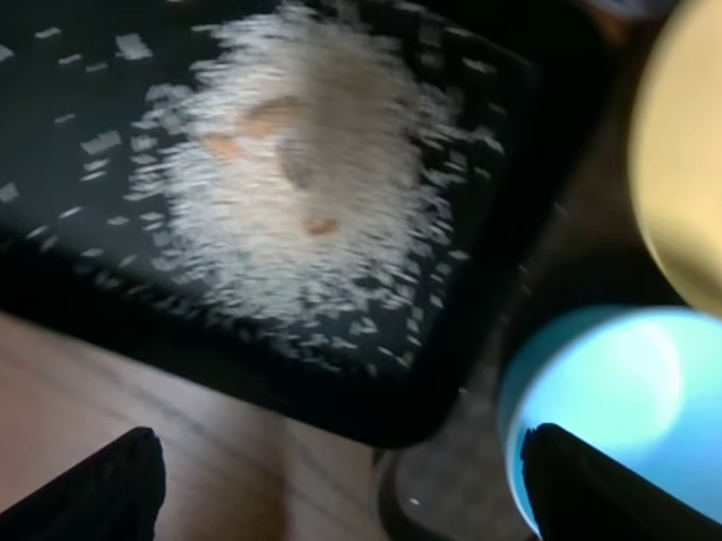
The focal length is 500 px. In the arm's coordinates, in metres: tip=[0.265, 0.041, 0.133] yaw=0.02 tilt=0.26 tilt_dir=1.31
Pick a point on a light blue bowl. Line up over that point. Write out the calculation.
Light blue bowl: pixel (647, 377)
Going straight down, the gripper lands at: (315, 288)
Gap right in the image: about 0.170 m
Gap up in the image: about -0.047 m
Image right, in the arm's axes = (cos(yaw), sin(yaw)) = (cos(0.02), sin(0.02)) = (1.000, 0.020)
Image up, in the arm's axes = (-sin(yaw), cos(yaw)) = (-0.020, 1.000)
Move = gap right * image right + gap up * image up = 0.170 * (1.000, 0.020) + (-0.047) * (-0.020, 1.000) = (0.171, -0.044) m
Target = tip + move = (0.265, 0.041) + (0.171, -0.044) = (0.436, -0.003) m
Length of the move = sqrt(0.171^2 + (-0.044)^2) = 0.177 m
Lined up before the move (within 0.02 m)? 0.177 >= 0.02, so no
